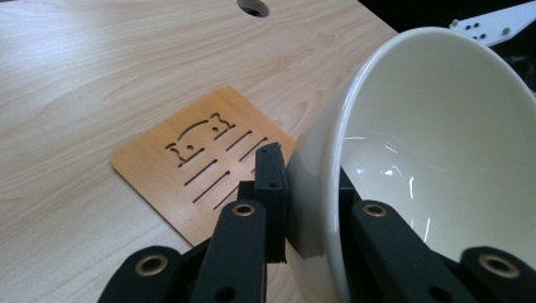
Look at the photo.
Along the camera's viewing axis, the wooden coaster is 22.5 cm out.
